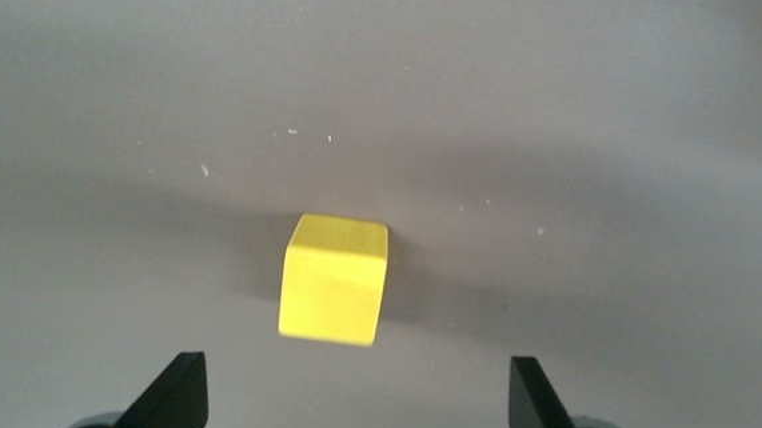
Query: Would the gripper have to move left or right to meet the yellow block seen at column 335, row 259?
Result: left
